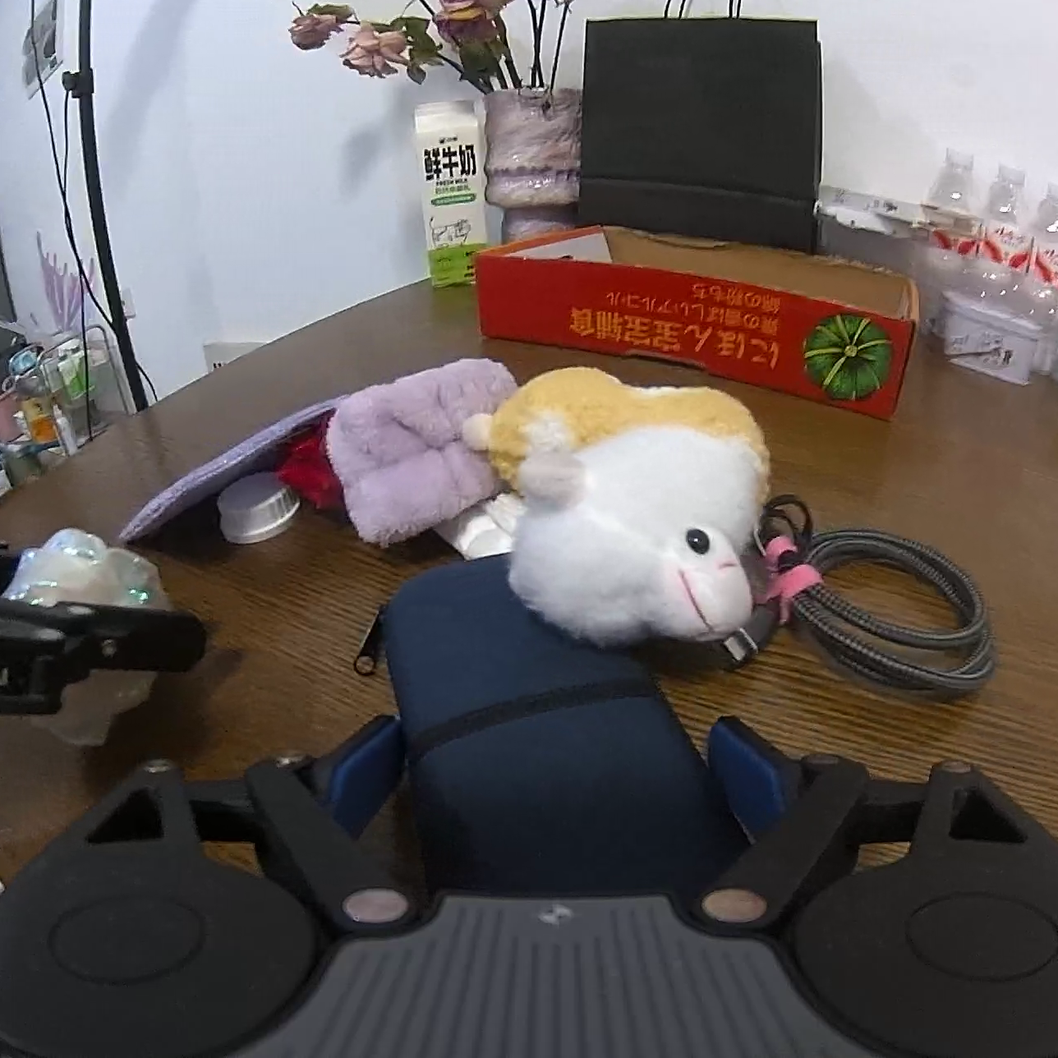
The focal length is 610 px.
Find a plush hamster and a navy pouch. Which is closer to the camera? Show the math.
Plush hamster: pixel (636, 526), depth ~ 13.9 cm
Navy pouch: pixel (558, 774), depth ~ 11.6 cm
Depths: 11.6 < 13.9
Answer: navy pouch
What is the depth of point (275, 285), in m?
0.962
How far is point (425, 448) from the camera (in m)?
0.212
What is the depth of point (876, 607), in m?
0.209
